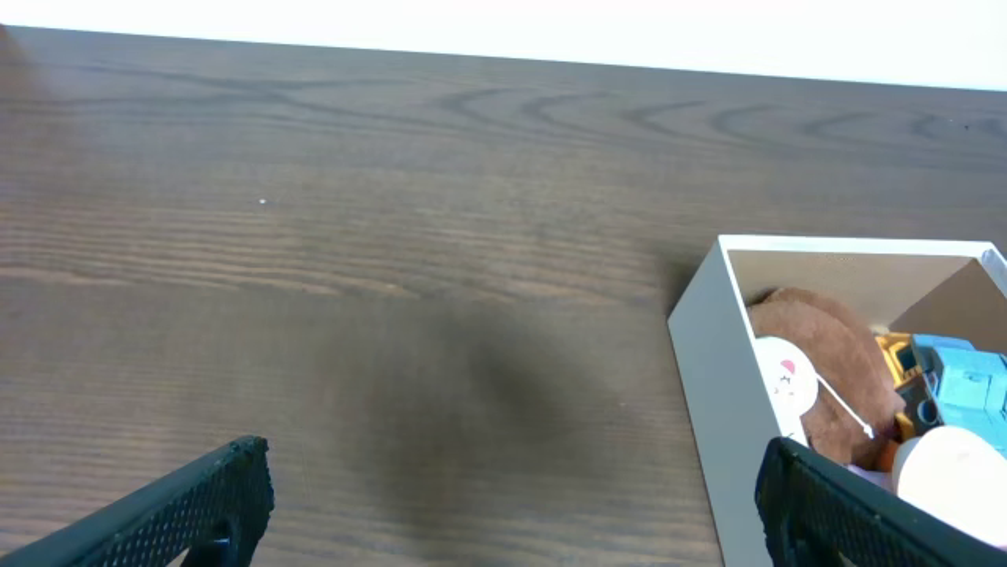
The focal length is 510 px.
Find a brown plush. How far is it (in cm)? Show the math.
Pixel: (803, 317)
Opposite edges: (791, 289), (874, 457)
Apparent size = √((874 - 791)² + (457 - 289)²) = 187 px
Real size ≈ 10.6 cm
Depth = focal length × real size / apparent size = 510 × 10.6 / 187 = 28.9 cm
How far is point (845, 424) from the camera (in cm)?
28.8
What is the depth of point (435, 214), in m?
0.447
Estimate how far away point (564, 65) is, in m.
0.600
